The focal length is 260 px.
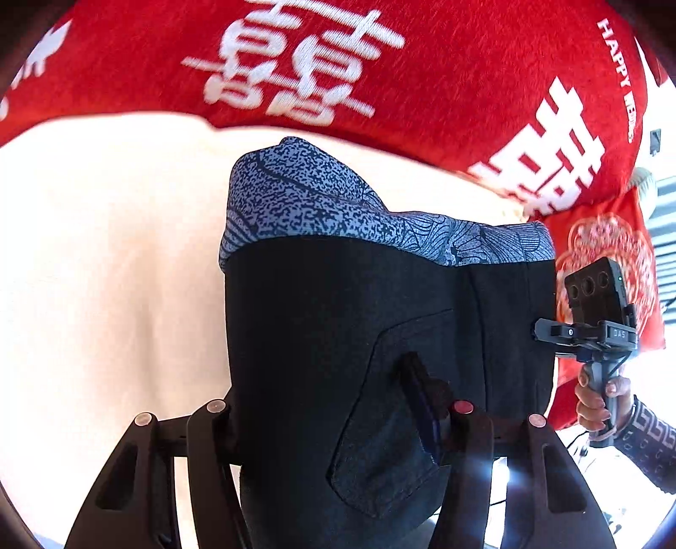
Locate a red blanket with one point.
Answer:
(380, 63)

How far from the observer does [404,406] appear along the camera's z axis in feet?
0.337

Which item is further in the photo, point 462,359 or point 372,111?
point 372,111

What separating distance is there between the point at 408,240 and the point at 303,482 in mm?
106

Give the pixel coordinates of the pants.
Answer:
[338, 304]

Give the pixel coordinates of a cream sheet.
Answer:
(106, 275)

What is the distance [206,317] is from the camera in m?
0.191

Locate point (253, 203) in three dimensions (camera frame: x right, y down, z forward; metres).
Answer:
(-0.033, -0.032, 0.091)

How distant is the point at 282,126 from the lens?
225 mm

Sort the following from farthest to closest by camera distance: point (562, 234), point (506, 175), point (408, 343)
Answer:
1. point (562, 234)
2. point (506, 175)
3. point (408, 343)

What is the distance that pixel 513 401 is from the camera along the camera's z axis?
12.8cm

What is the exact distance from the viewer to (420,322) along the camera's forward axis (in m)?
0.113

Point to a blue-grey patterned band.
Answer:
(304,199)

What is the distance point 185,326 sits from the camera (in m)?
0.180

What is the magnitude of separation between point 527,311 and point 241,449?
17.8 cm

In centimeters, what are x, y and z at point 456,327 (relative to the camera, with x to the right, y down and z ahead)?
(6.0, 2.1, 12.5)

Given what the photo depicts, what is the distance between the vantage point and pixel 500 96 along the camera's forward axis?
0.178 metres

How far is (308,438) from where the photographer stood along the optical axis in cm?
7.6

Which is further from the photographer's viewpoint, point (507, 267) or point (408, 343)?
point (507, 267)

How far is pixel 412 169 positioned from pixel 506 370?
26.0cm
